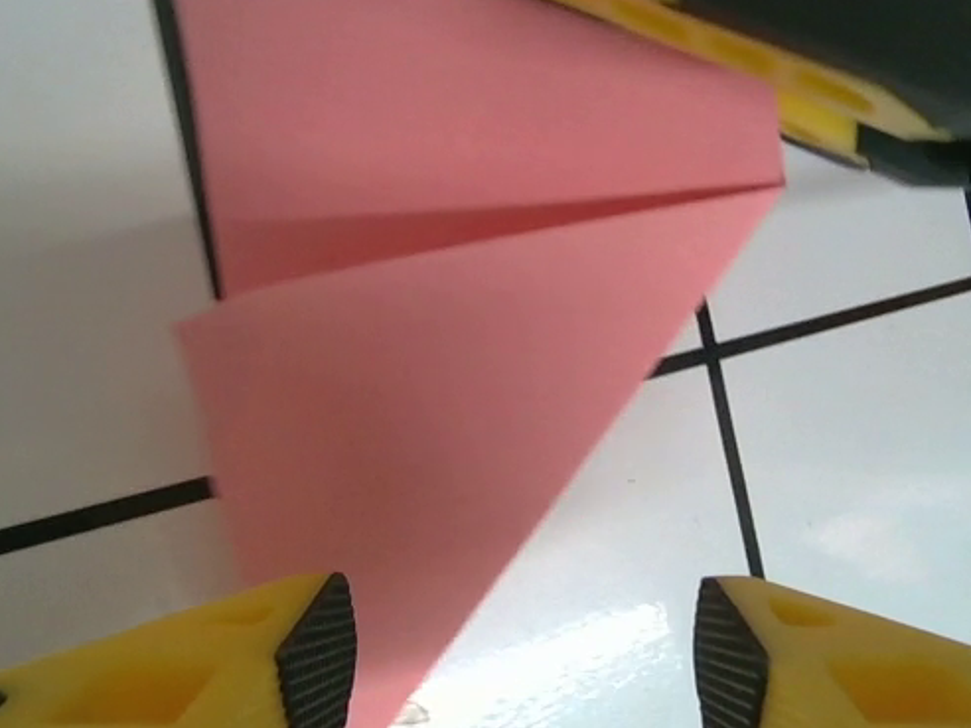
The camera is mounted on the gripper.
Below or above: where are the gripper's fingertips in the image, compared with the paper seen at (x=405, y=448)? The gripper's fingertips appear below the paper seen at (x=405, y=448) in the image.
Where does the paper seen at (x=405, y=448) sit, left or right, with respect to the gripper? The answer is left.
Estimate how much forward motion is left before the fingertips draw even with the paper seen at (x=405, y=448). 4.0 cm.
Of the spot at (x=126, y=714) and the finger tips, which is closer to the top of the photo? The finger tips are nearer the top of the photo than the spot at (x=126, y=714).
